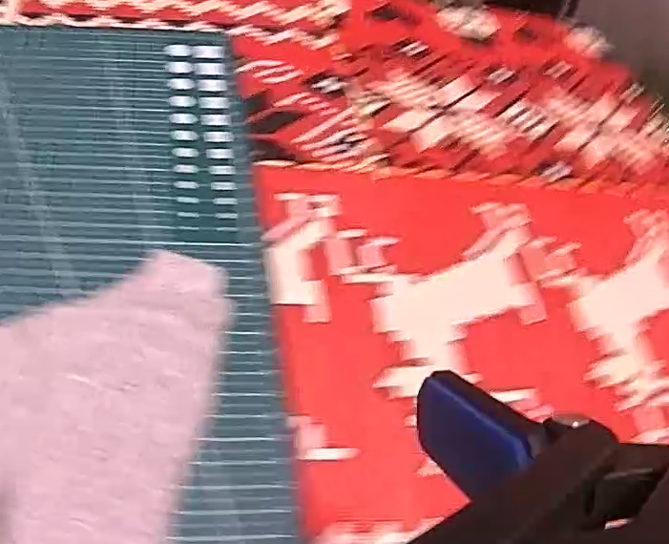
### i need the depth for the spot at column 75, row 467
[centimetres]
22.6

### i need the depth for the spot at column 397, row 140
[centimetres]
42.8

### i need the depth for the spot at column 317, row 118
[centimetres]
42.5

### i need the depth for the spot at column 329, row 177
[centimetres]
39.1

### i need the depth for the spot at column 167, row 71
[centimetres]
42.1

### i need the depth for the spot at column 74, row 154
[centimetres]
35.4

